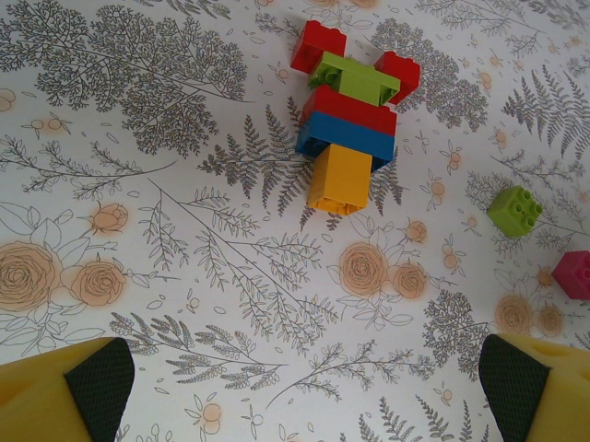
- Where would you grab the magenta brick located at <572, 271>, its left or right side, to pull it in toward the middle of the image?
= left
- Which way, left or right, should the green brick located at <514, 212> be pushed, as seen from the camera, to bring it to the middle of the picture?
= left
